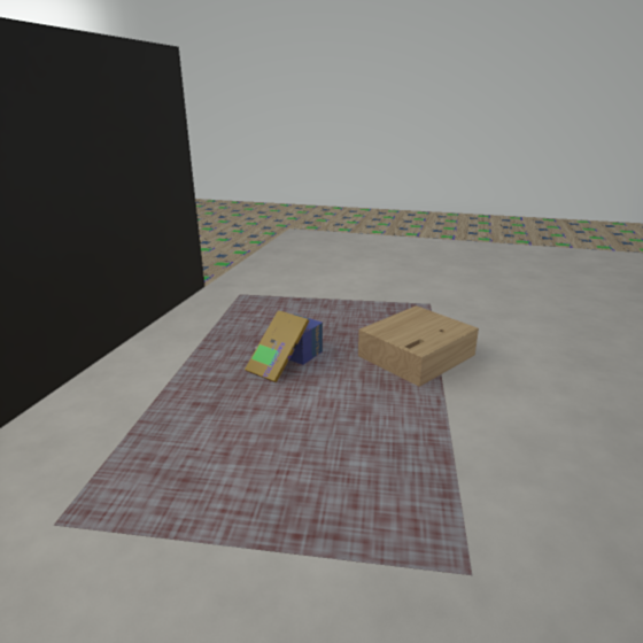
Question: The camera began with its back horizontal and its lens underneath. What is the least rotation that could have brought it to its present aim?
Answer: about 65°

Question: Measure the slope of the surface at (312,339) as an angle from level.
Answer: about 90°

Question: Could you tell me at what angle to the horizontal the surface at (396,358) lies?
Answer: about 90°

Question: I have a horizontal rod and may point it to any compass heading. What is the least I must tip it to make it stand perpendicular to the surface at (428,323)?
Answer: about 90°

